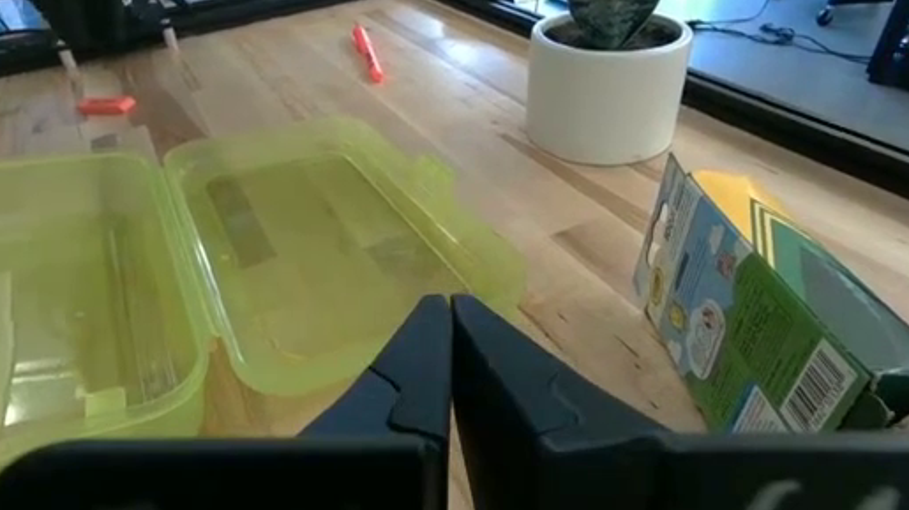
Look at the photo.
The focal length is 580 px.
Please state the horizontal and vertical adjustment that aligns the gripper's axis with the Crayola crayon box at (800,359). 10.4 cm right, then 3.7 cm down
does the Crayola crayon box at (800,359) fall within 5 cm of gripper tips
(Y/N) N
